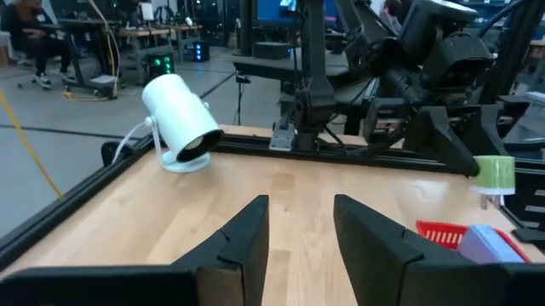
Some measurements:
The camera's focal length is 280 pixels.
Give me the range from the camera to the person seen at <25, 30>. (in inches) Approximately 143.7 in.
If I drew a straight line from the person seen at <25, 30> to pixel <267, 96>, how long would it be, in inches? 131.6 in
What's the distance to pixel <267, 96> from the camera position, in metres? Approximately 3.752 m.
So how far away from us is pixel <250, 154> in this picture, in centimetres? Depth: 64.6 cm.
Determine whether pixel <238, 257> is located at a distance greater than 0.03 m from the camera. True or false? true
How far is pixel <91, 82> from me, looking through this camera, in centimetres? Pixel <91, 82> sits about 364.0 cm away.
